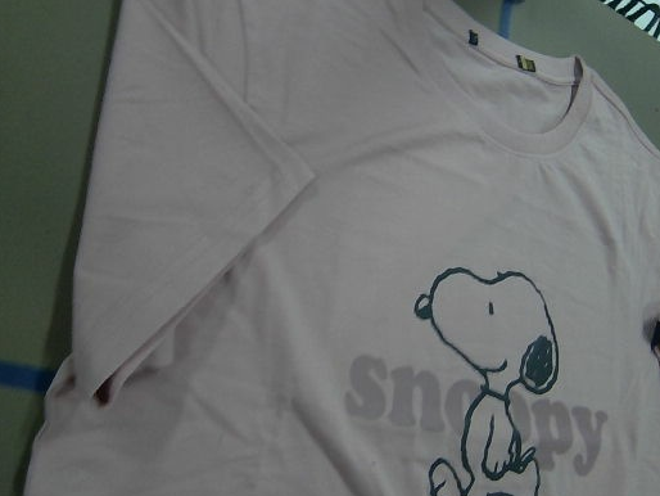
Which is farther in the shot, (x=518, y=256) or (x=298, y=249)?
(x=518, y=256)

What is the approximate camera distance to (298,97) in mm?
347

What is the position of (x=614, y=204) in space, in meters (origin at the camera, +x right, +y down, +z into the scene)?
(0.223, -0.034, 0.481)

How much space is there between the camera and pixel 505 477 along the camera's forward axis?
367 millimetres

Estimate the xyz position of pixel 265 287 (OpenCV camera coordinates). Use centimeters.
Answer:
(-3.4, 2.0, 31.0)

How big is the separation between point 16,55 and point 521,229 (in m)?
0.326

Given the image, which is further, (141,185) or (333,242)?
(333,242)

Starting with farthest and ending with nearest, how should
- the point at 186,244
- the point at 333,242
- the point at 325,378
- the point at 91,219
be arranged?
the point at 333,242, the point at 325,378, the point at 186,244, the point at 91,219

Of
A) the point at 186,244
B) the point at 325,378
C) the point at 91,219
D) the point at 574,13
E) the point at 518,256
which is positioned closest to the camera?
the point at 91,219

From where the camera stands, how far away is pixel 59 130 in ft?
0.899

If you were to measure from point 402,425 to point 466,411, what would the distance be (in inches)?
1.93

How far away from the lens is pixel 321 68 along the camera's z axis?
1.182 ft

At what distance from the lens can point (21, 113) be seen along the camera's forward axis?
26.6 centimetres

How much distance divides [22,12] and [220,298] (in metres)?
0.166

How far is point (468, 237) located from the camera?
394 millimetres

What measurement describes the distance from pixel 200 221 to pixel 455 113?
20.3 centimetres

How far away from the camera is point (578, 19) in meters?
0.511

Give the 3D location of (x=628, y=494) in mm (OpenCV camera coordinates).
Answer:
(205, 170, 421)

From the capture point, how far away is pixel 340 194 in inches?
13.68

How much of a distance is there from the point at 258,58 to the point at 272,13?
0.107ft

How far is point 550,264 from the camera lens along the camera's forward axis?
1.405ft

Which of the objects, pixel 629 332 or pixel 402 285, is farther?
pixel 629 332

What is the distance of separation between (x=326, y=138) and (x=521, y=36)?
21.2 centimetres
